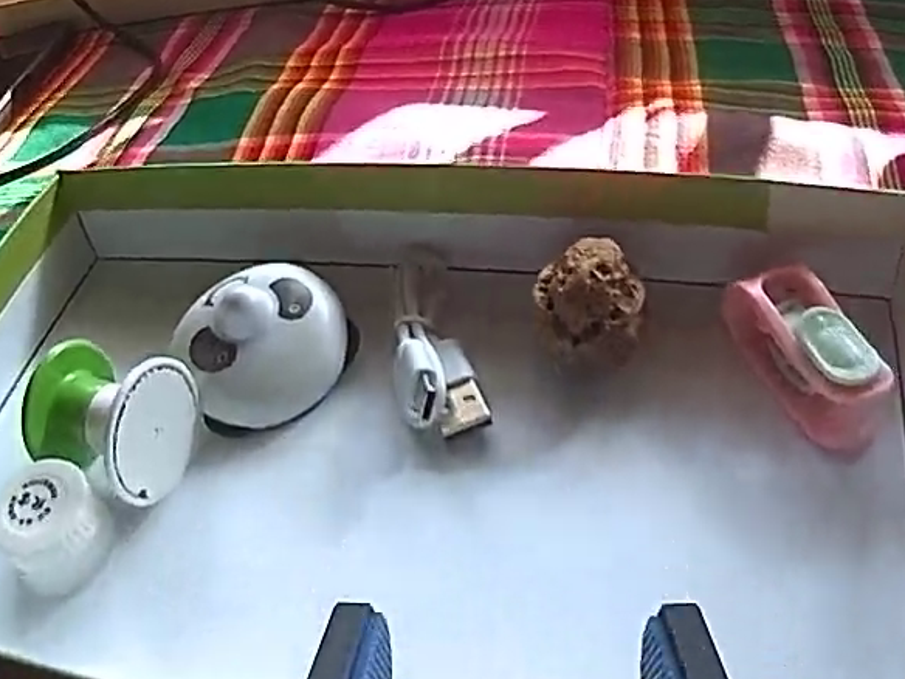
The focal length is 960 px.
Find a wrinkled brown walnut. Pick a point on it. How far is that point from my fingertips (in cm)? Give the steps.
Where the fingertips would meet: at (514, 656), depth: about 12.9 cm
Wrinkled brown walnut: at (586, 295), depth: about 20.9 cm
Forward = object depth - fingertip depth = 20.9 - 12.9 = 8.0 cm
Right of the fingertips: about 1.7 cm
Down from the fingertips: about -5.8 cm
Distance = sqrt(forward^2 + right^2 + down^2) = sqrt(8.0^2 + 1.7^2 + (-5.8)^2) = 10.0 cm
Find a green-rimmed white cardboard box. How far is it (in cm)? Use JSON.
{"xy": [516, 554], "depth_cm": 19.8}
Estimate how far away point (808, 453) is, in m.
0.206
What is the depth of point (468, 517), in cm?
20.5
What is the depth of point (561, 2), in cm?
37.4
